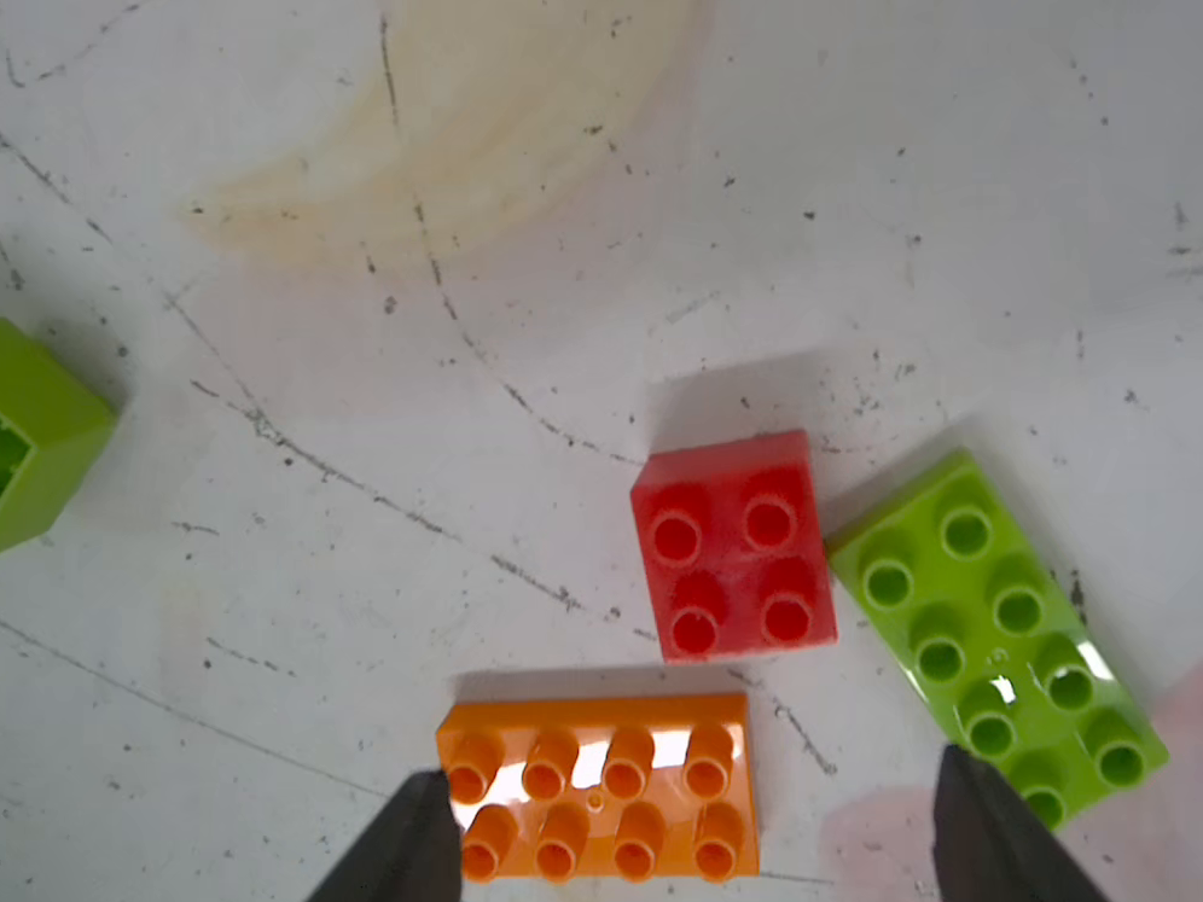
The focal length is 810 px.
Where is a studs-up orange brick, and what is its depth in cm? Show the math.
Pixel: (593, 786)
Endpoints: (594, 700), (600, 875)
Apparent span = √((600 − 594)² + (875 − 700)²) = 175 px
Actual span ≈ 3.4 cm
Depth = focal length × actual span / apparent span = 810 × 3.4 / 175 = 15.7 cm
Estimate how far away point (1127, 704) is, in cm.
14.7
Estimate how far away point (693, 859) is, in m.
0.159
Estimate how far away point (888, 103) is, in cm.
14.5
